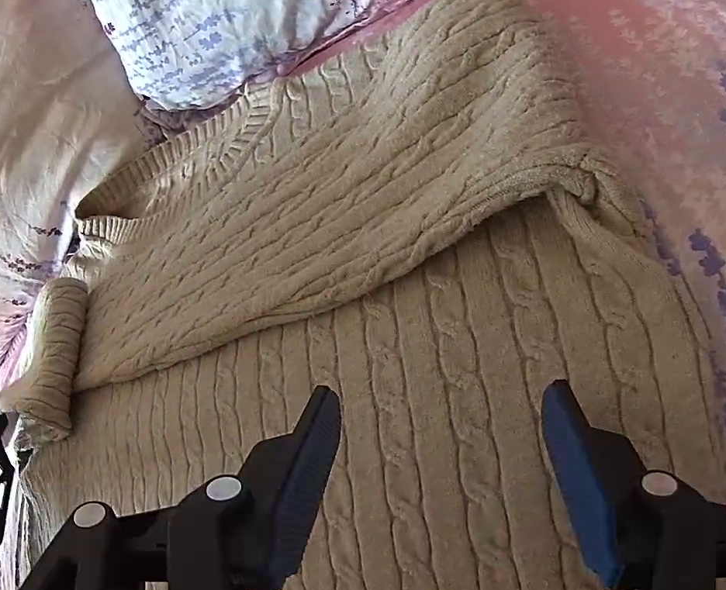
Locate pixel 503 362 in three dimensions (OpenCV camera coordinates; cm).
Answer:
(4.3, 2.1, 14.2)

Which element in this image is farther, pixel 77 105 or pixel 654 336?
pixel 77 105

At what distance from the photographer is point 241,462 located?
19.0 centimetres

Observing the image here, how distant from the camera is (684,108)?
0.466 ft

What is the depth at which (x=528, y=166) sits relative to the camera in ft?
0.45

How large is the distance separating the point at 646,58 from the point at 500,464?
0.17 metres

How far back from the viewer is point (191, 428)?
0.21 meters

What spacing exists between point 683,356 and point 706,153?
80 millimetres

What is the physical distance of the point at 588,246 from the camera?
0.14m

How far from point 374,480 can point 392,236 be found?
0.09 meters

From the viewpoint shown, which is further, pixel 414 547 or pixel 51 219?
pixel 51 219

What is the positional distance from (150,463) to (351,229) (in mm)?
162

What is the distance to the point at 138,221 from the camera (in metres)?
0.34

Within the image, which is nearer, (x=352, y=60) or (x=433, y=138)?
(x=433, y=138)

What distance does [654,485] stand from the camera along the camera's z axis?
0.219 feet

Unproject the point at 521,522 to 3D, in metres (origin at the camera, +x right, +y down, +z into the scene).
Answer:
(0.042, 0.065, 0.119)

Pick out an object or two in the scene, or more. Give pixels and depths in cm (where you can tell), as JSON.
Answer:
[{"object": "ribbed cuff", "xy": [52, 358], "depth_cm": 29.7}, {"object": "cream cable-knit sweater", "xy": [443, 467]}]

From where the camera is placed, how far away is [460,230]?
0.15 meters
